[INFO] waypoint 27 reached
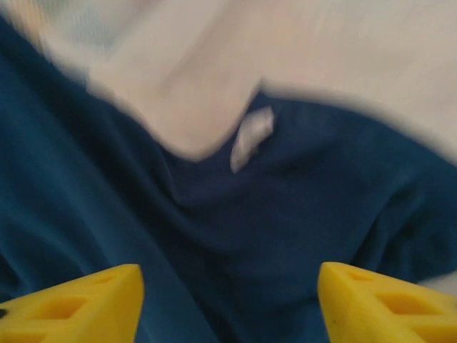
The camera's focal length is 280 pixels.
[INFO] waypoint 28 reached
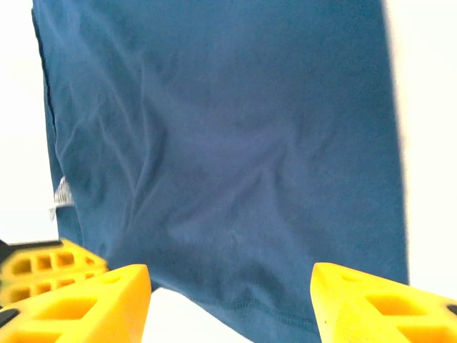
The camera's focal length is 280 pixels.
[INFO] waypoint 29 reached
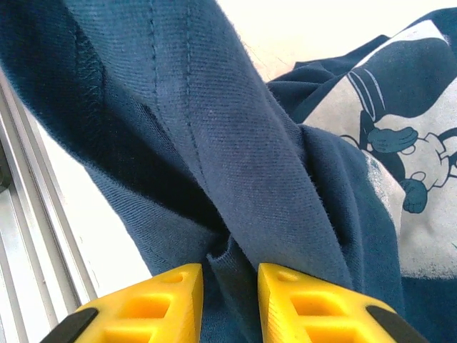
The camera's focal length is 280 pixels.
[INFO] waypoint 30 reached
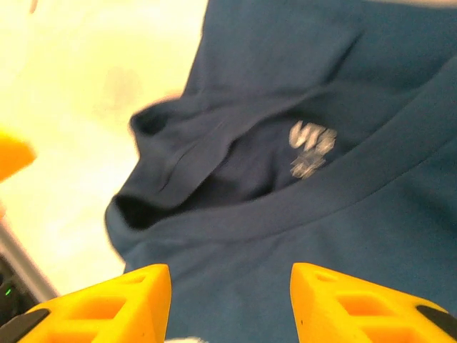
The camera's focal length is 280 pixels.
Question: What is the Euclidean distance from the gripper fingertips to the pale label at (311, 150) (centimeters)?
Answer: About 9.2 centimetres from the pale label at (311, 150).

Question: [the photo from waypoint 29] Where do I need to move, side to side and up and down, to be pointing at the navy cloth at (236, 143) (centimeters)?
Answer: That's 0.1 centimetres to the right and 5.0 centimetres up.

